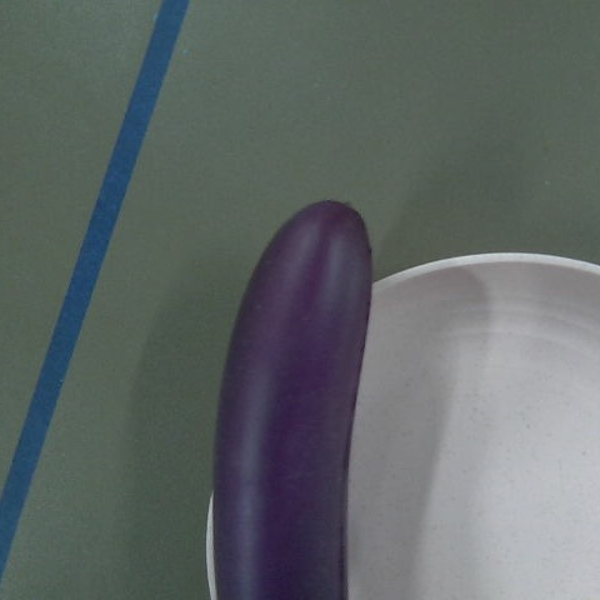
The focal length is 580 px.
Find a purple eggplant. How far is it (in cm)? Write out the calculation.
Position in the image: (290, 378)
Edge pixels: (221, 396), (353, 406)
Span in the image = sqrt((353 - 221)^2 + (406 - 396)^2) = 132 px
Physical span: about 3.8 cm
Depth = focal length * physical span / span in the image = 580 * 3.8 / 132 = 16.7 cm
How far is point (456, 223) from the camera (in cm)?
21.8
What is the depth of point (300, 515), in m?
0.157
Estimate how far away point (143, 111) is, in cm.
22.7
